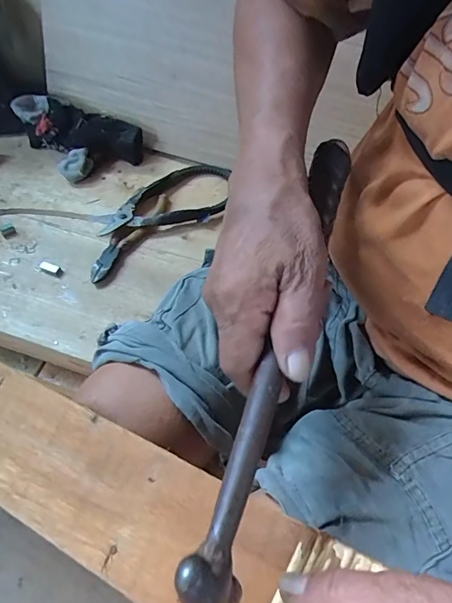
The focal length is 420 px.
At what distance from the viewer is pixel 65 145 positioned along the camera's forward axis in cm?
64.0

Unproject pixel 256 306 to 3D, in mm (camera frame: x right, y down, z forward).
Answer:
(15, 3, 212)

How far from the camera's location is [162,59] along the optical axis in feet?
1.891

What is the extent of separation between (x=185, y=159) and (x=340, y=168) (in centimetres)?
39.6

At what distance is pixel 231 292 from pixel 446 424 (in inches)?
7.96

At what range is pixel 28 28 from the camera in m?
0.678

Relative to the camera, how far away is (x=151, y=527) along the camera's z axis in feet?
0.818

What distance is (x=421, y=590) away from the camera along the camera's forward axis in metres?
0.183

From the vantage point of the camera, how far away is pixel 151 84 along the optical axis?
603 mm

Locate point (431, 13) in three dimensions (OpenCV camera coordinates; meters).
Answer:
(0.111, -0.156, 0.228)

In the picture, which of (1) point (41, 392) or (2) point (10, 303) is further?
(2) point (10, 303)

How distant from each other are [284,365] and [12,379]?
21.6 cm

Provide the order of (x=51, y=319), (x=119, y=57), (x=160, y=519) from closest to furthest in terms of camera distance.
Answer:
(x=160, y=519) → (x=51, y=319) → (x=119, y=57)

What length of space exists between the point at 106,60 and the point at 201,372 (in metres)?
0.496

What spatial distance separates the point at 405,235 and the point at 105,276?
383mm

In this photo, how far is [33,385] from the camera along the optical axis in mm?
306

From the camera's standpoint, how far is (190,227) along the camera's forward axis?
1.955 ft

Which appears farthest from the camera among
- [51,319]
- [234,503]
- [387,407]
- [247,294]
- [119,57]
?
[119,57]

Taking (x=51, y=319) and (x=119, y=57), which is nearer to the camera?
(x=51, y=319)

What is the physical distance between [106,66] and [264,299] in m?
0.541

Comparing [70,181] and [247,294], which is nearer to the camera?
[247,294]

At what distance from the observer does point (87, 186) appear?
0.630m

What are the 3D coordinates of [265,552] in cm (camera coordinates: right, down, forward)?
(2.2, 13.8, 23.3)
